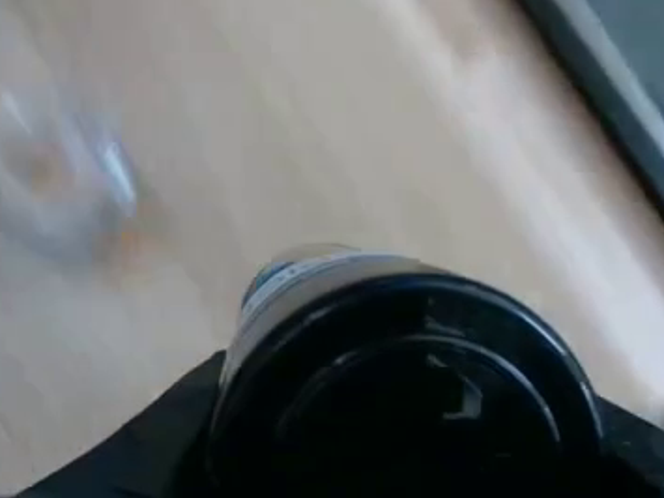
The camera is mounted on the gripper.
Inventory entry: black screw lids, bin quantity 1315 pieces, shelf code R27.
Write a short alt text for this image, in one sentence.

A close-up of a shiny black round lid above a pale surface, with a blurry clear object off to the left.

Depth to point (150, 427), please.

Somewhere near 0.072 m.

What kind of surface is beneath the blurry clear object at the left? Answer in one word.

Table

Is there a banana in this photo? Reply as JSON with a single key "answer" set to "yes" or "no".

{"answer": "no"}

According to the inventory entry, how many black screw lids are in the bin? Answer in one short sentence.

There are 1315 pieces in the bin.

